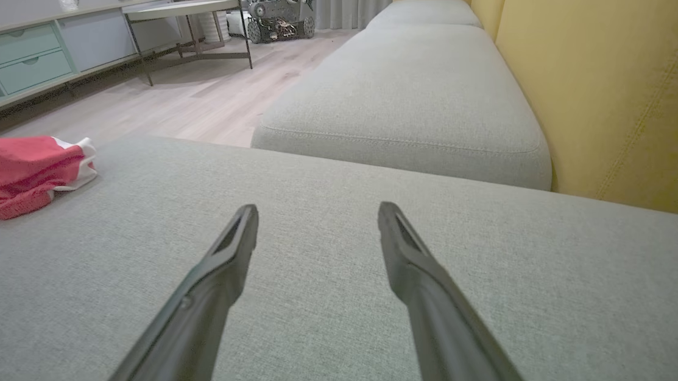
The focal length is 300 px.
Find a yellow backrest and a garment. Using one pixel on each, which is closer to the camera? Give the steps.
Yellow backrest: pixel (605, 67), depth ≈ 40.6 cm
Garment: pixel (15, 176), depth ≈ 34.6 cm
Depths: 34.6 < 40.6
Closer to the camera: garment
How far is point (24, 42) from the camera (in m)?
1.61
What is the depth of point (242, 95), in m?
1.78
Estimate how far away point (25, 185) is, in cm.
35.7
